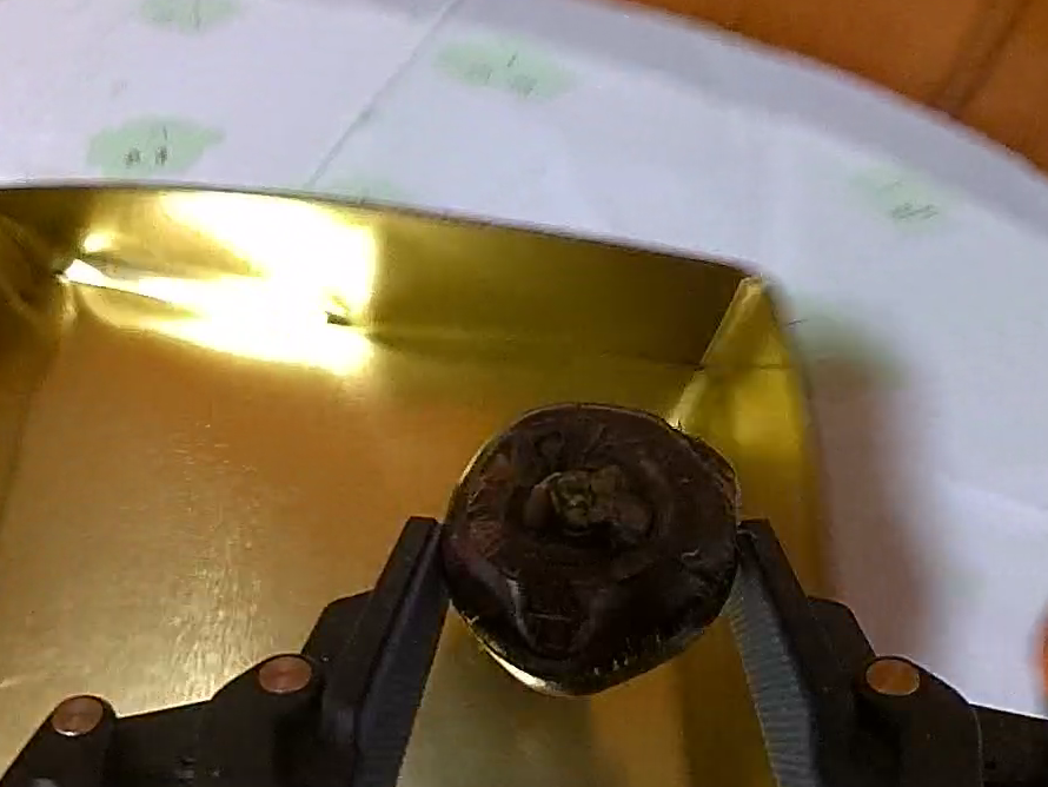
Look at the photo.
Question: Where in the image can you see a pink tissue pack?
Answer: not in frame

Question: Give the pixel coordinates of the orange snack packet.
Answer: can't see any orange snack packet

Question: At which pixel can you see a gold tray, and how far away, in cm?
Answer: <39, 502>, 17.1 centimeters

